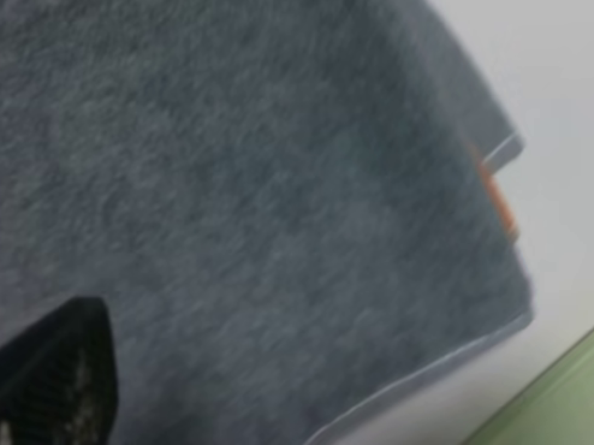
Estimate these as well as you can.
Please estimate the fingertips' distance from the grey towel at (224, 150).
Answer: 4.0 inches
